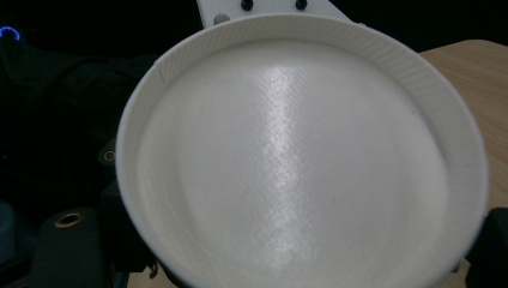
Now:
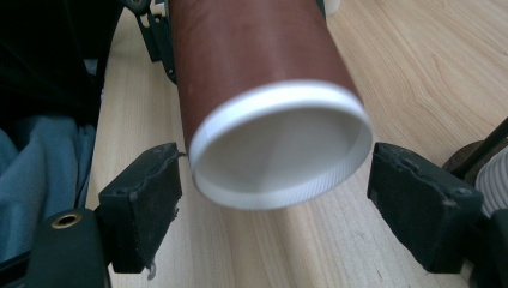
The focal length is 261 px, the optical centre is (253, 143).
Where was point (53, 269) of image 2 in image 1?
on the gripper
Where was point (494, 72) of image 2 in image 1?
out of view
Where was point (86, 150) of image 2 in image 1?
hidden
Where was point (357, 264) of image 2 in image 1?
out of view
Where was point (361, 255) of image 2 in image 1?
out of view
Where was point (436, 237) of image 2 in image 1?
on the gripper
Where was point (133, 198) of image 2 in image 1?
on the gripper
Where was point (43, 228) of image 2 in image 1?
on the gripper
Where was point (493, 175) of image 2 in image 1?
out of view
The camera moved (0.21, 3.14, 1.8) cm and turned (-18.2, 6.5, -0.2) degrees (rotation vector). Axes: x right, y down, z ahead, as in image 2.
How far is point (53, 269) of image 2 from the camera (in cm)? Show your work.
In image 1: it moves with the camera, so can't triangulate
Estimated depth: about 4.9 cm
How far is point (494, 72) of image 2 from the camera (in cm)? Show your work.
In image 1: out of view, so can't triangulate
Estimated depth: about 23.9 cm
